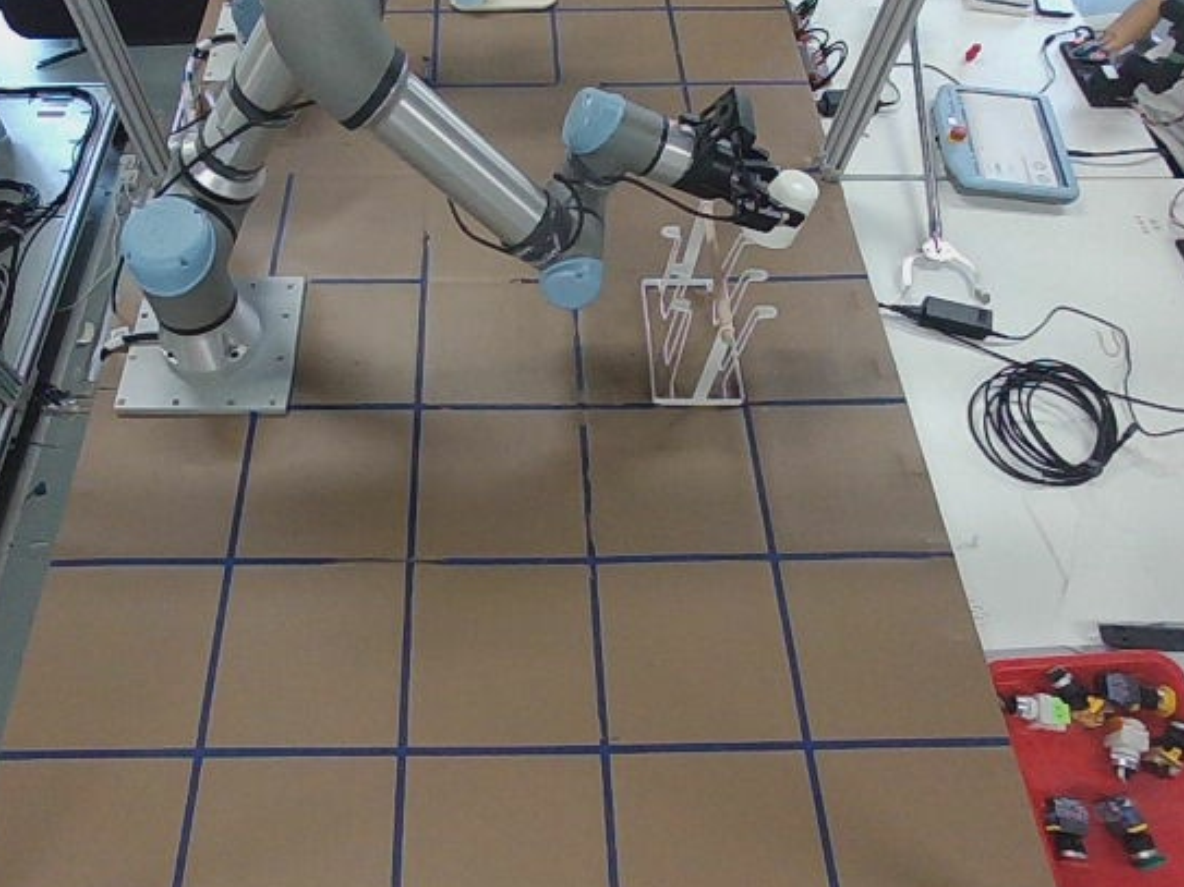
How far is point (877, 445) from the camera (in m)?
1.14
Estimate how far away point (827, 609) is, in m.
1.02
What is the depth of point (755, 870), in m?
0.88
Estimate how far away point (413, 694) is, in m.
0.98
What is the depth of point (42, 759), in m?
0.94
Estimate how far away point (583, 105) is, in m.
0.95
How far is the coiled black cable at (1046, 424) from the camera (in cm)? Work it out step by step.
Actual size ≈ 20.3 cm
Endpoints: (1002, 371), (1089, 478)
Size in pixels = sqrt((1089 - 1002)^2 + (478 - 371)^2) = 138 px
Focal length ≈ 800 px
Depth = focal length * actual size / size in pixels = 800 * 20.3 / 138 = 117.7 cm
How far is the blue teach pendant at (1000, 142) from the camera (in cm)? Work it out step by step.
Actual size ≈ 23.3 cm
Endpoints: (935, 136), (1065, 149)
Size in pixels = sqrt((1065 - 935)^2 + (149 - 136)^2) = 131 px
Depth = focal length * actual size / size in pixels = 800 * 23.3 / 131 = 142.3 cm
